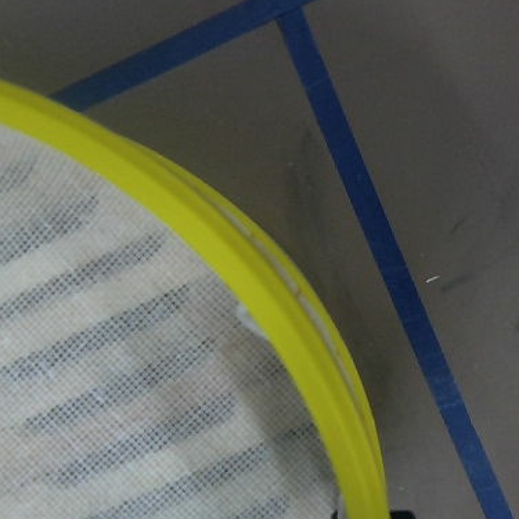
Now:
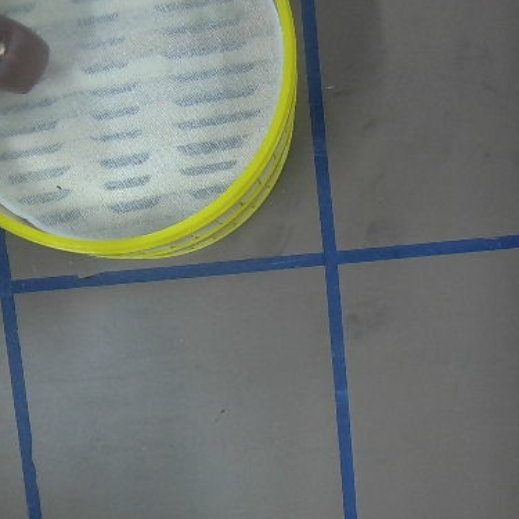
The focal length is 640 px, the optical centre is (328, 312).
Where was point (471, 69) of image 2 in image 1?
out of view
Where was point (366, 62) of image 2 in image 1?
[484, 210]
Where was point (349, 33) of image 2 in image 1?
[436, 167]
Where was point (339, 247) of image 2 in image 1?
out of view
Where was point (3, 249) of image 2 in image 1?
out of view
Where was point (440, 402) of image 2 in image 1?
out of view
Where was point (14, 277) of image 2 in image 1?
out of view
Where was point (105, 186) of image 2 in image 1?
out of view
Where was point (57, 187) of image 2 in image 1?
out of view
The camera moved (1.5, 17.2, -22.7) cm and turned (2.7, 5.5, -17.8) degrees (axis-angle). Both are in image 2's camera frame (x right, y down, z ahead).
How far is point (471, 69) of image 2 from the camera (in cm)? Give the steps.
In image 1: out of view, so can't triangulate
Depth ~ 47.0 cm
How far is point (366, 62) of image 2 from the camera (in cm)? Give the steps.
In image 1: (484, 210)
Lens distortion: small
Without the rotation = (484, 210) rotated by (-2.7, -5.5, 17.8) degrees = (439, 284)
Disparity in y = 284 - 62 = 222 px
Pixels from centre = 284 - 312 = -28 px
Depth = (focal length * move down - pixels from centre * move ahead) / disparity = (640 * 17.2 - (-28) * (-22.7)) / 222 = (11008 - 635.6) / 222 = 10372.4 / 222 = 46.7 cm
